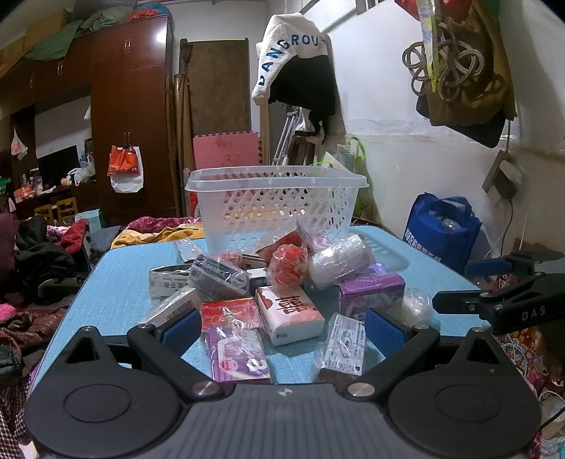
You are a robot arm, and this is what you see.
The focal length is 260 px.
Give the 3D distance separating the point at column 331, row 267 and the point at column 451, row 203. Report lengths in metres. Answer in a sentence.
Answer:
As the crow flies, the point at column 331, row 267 to the point at column 451, row 203 is 0.71 metres.
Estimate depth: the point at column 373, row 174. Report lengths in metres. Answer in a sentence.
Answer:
Seen from the camera, the point at column 373, row 174 lies at a depth of 1.16 metres.
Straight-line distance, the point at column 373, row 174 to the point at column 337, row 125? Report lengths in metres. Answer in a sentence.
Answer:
The actual distance between the point at column 373, row 174 and the point at column 337, row 125 is close to 0.44 metres.
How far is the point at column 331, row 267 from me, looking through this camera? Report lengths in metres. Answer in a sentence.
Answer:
The point at column 331, row 267 lies at roughly 0.28 metres from the camera.
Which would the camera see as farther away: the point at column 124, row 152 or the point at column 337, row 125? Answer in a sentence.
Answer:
When the point at column 124, row 152 and the point at column 337, row 125 are compared by camera distance, the farther is the point at column 124, row 152.
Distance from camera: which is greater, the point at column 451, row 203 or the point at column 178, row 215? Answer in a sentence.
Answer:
Of the point at column 451, row 203 and the point at column 178, row 215, the one farther from the camera is the point at column 178, row 215.
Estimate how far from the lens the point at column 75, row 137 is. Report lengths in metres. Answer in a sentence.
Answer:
In camera coordinates, the point at column 75, row 137 has a depth of 2.09 metres.
